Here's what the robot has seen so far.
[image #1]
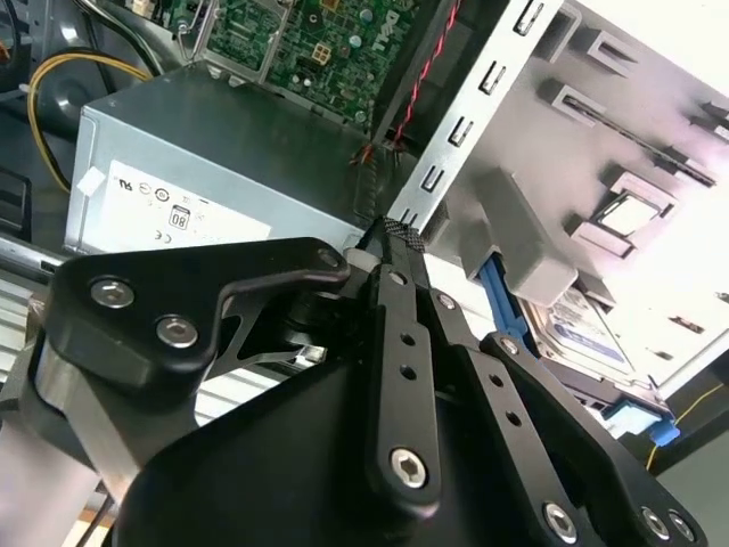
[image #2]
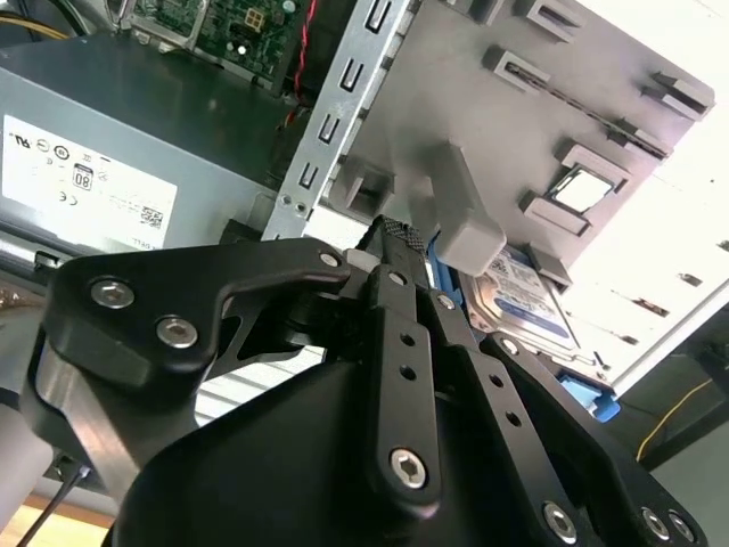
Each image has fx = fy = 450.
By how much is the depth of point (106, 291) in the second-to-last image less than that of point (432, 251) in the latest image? 27.2 cm
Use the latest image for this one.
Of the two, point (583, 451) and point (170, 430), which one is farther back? point (583, 451)
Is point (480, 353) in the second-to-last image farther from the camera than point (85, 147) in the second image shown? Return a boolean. false
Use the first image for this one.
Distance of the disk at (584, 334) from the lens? 31.0 cm
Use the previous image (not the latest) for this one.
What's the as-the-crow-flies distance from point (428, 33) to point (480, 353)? 12.8 cm
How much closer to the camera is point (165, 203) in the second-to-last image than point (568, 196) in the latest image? 14.0 cm
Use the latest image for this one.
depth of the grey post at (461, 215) 23.3 cm
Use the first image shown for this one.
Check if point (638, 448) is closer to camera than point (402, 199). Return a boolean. false
